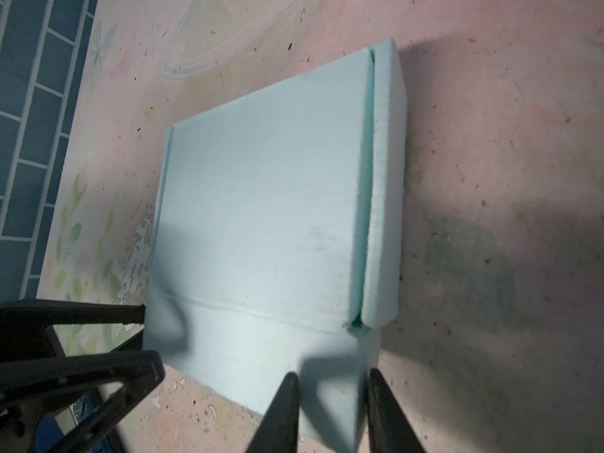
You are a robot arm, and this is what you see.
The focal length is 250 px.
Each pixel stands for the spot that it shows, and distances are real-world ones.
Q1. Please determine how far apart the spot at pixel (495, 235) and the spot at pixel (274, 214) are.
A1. Approximately 96mm.

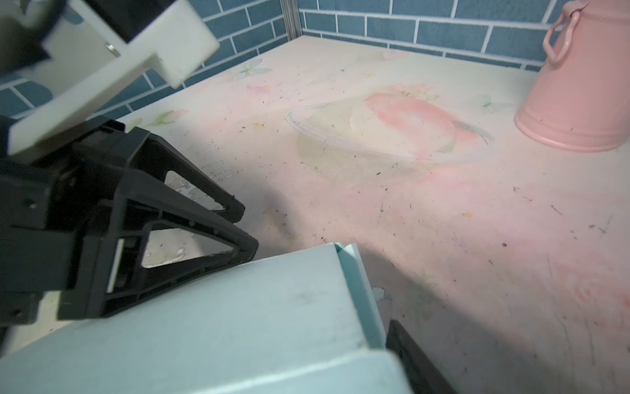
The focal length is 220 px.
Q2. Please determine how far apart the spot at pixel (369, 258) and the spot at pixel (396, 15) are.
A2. Approximately 488mm.

